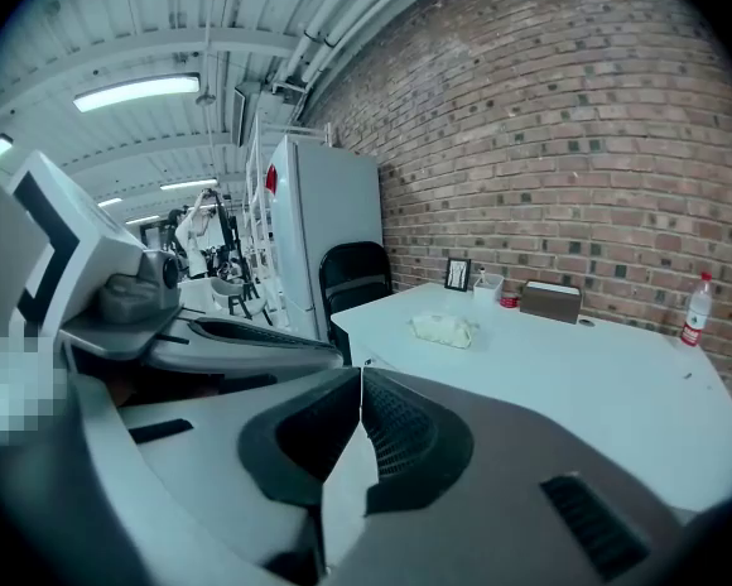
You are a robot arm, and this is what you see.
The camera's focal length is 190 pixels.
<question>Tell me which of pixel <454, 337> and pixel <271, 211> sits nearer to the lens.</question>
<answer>Pixel <454, 337></answer>
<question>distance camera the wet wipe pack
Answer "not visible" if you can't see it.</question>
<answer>451 millimetres</answer>
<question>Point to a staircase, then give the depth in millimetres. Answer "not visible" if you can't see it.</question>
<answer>not visible</answer>
